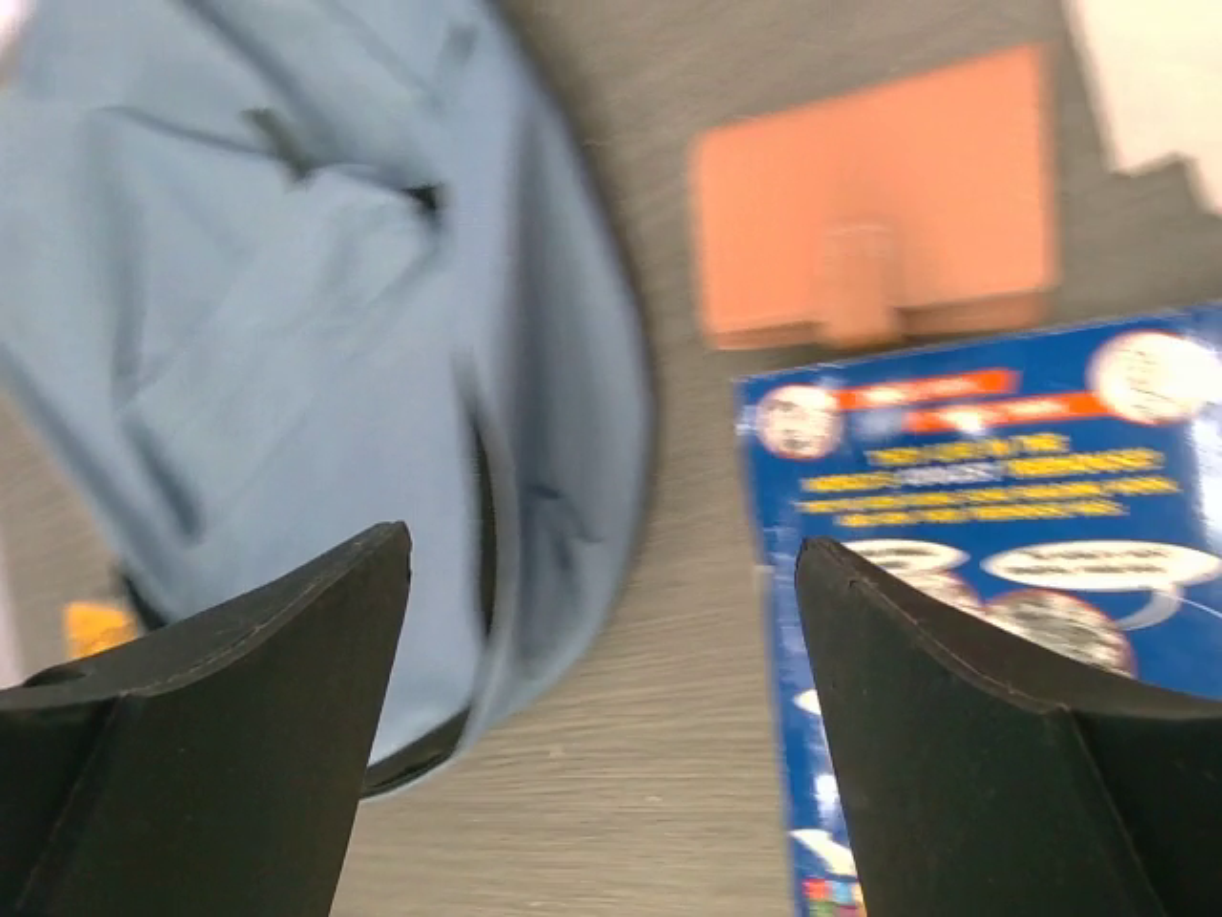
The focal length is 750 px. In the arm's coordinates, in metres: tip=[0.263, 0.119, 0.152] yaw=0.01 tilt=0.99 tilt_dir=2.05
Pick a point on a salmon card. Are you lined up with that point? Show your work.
Salmon card: pixel (875, 191)
Spot straight below the gripper: (797, 506)
Error right in the picture ≈ 0.022 m
Error up in the picture ≈ 0.096 m
Picture right, in the arm's axes = (cos(yaw), sin(yaw)) = (cos(0.01), sin(0.01)) = (1.000, 0.010)
Picture up, in the arm's axes = (-sin(yaw), cos(yaw)) = (-0.010, 1.000)
Move = error right · picture right + error up · picture up = 0.022 · (1.000, 0.010) + 0.096 · (-0.010, 1.000) = (0.021, 0.096) m
Target = tip + move = (0.263, 0.119) + (0.021, 0.096) = (0.284, 0.215) m
Length of the move = √(0.021² + 0.096²) = 0.098 m
Lined up (within 0.02 m)? 0.098 ≥ 0.02, so no
